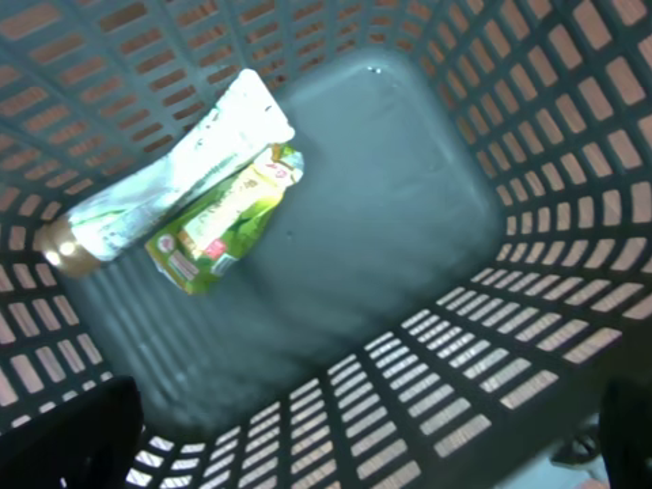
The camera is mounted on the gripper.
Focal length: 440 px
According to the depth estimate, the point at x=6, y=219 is 327 millimetres from the camera.
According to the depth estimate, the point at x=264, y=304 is 391 millimetres from the camera.
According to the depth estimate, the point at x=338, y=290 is 394 millimetres from the camera.
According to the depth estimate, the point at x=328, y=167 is 402 millimetres from the camera.
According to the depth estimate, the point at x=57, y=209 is 369 millimetres from the camera.
